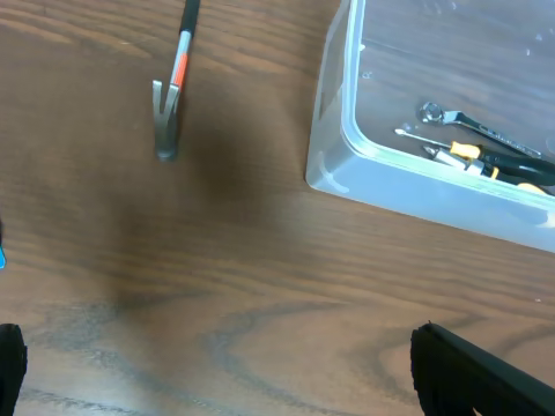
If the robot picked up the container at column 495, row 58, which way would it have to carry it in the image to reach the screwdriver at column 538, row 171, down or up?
down
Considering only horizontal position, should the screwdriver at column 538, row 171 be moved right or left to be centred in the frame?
left
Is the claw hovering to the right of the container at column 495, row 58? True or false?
false
